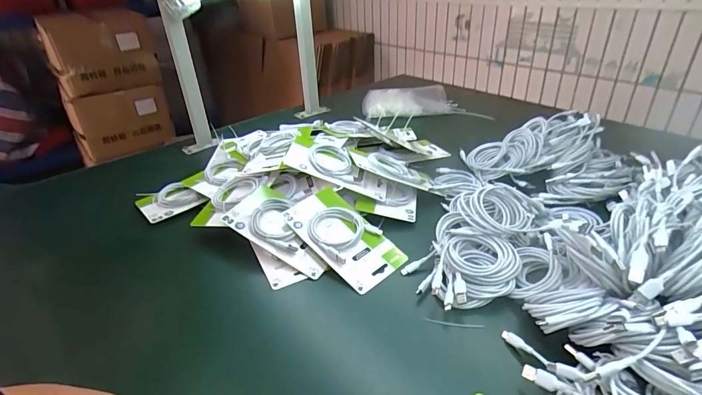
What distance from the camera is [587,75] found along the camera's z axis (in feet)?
4.163

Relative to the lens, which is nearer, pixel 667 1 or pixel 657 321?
pixel 657 321

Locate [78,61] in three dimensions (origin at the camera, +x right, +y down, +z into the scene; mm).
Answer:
(-1169, -585, 1700)

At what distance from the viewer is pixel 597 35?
1.166 m

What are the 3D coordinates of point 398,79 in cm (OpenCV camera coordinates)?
(15.1, -37.2, 125.3)

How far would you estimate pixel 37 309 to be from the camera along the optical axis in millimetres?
581

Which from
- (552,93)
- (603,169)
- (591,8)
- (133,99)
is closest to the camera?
(603,169)

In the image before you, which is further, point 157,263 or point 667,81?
point 667,81

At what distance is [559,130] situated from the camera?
2.331 feet

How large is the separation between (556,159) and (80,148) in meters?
2.142

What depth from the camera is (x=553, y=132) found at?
712 millimetres

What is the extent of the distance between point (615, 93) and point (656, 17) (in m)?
0.248

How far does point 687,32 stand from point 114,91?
2103mm

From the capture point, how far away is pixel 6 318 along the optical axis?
1.838 feet

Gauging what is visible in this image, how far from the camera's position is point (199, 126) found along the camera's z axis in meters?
1.021

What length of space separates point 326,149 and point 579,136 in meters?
0.443

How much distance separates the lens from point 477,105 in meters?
1.105

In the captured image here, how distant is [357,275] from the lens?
544mm

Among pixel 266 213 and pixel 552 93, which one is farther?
pixel 552 93

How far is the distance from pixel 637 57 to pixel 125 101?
79.43 inches

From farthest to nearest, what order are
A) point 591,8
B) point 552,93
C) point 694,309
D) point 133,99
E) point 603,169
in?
1. point 133,99
2. point 552,93
3. point 591,8
4. point 603,169
5. point 694,309

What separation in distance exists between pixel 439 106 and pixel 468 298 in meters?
0.669

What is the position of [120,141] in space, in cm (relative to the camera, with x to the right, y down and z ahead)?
(-109.7, -26.8, 188.6)
